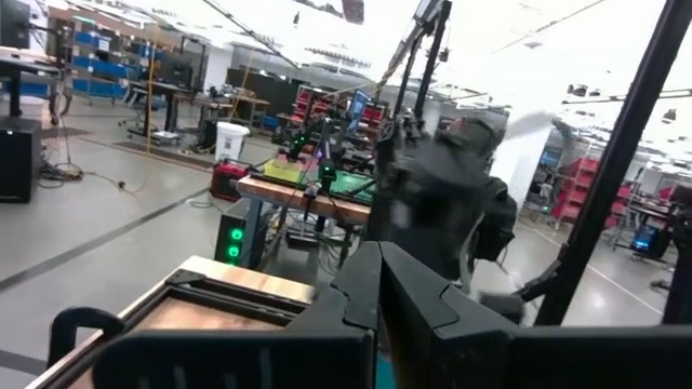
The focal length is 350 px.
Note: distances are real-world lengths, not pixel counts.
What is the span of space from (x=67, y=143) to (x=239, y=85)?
2414 mm

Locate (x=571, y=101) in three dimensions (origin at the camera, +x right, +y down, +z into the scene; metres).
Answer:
(3.224, -1.391, 5.011)

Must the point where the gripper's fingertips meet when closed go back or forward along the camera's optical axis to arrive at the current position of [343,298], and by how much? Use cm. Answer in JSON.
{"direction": "back", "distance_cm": 4.1}

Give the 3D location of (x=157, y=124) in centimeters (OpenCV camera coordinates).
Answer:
(-310.2, -117.9, 565.6)

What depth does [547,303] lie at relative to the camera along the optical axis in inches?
25.75

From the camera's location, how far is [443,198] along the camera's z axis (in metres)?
0.32

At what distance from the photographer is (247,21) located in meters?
5.24

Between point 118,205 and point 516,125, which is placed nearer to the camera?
point 118,205

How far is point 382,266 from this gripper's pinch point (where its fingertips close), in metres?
0.02

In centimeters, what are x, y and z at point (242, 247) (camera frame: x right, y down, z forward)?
(-62.4, 30.0, 207.1)

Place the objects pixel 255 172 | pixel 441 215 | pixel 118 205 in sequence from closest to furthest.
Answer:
pixel 441 215, pixel 255 172, pixel 118 205

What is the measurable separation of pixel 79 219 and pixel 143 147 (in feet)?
9.12

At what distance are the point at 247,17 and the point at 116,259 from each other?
4.25 m

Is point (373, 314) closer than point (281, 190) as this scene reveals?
Yes

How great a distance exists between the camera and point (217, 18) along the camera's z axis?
524.8cm

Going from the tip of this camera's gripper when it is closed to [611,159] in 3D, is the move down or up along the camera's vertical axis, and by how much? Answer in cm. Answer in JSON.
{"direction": "up", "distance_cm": 8.4}

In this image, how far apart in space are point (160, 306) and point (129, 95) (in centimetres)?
629.1

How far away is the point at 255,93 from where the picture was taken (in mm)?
5482

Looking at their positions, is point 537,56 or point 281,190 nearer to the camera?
point 281,190

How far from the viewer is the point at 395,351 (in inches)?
3.34

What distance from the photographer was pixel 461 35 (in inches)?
191.76

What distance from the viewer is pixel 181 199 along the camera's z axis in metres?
3.73

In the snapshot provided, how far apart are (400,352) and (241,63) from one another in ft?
19.74

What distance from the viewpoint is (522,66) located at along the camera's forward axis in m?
4.75

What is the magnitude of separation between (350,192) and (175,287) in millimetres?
1264

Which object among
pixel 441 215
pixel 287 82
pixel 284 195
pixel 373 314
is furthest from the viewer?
pixel 287 82

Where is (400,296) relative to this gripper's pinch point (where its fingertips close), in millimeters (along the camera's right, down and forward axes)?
(2, 3, -31)
